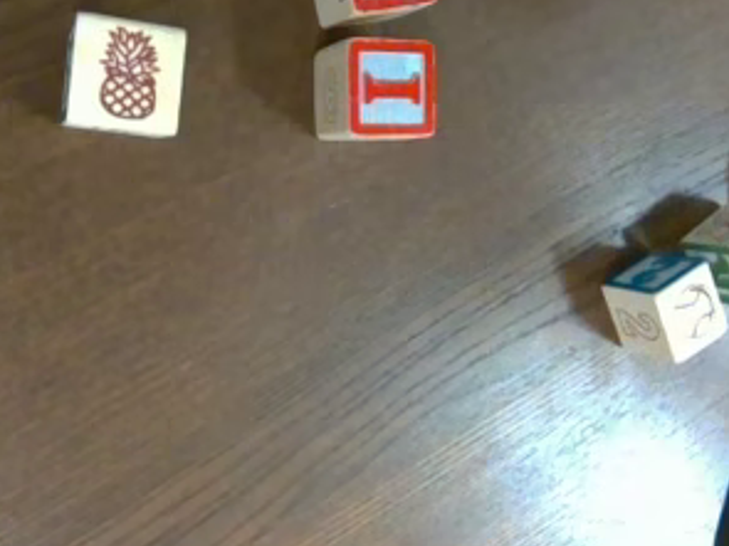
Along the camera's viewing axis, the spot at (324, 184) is twenty-eight centimetres out.
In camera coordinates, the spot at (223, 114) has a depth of twenty-six centimetres.
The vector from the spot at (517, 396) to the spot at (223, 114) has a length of sixteen centimetres.
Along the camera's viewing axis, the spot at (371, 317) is twenty-nine centimetres out.
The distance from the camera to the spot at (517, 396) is thirty-two centimetres.
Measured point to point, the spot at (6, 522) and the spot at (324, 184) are fifteen centimetres apart.
